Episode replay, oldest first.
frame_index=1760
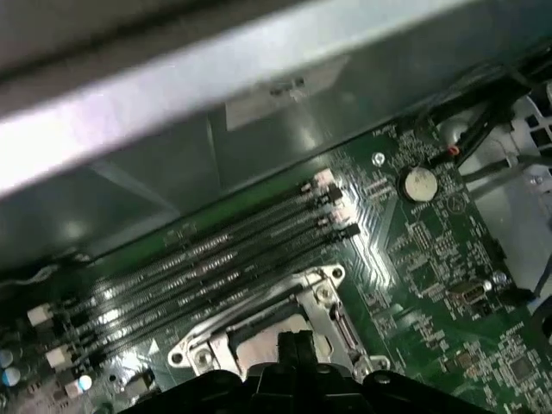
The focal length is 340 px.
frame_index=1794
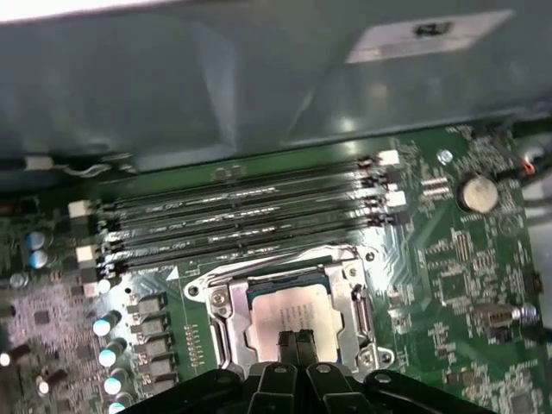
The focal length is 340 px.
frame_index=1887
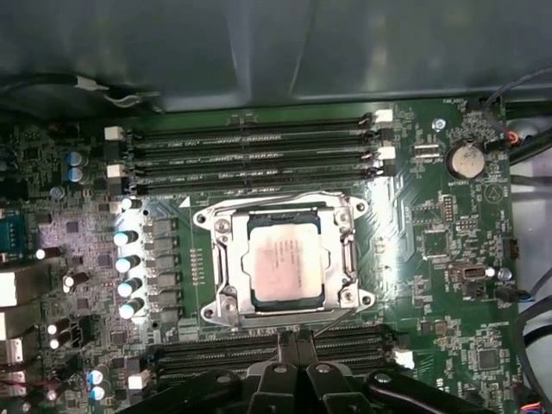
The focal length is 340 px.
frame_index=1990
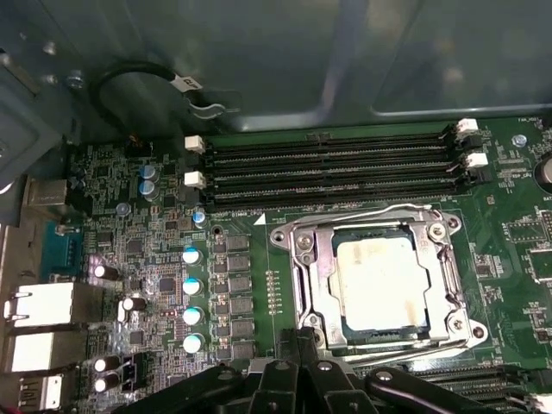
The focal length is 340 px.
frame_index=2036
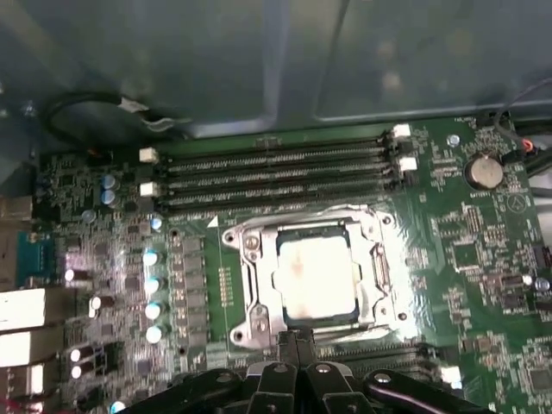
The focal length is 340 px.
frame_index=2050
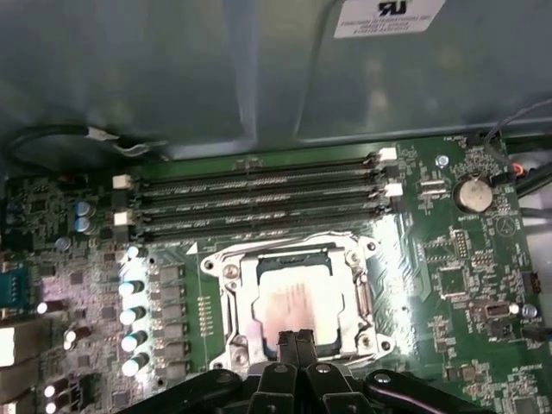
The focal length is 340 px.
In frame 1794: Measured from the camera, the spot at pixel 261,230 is 7 in away.
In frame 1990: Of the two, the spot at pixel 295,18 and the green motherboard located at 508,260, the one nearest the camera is the spot at pixel 295,18.
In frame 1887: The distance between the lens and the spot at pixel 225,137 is 8 in.
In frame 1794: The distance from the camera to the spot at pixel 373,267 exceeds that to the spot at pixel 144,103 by 4 in.
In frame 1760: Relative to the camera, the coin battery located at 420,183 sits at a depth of 8 in.
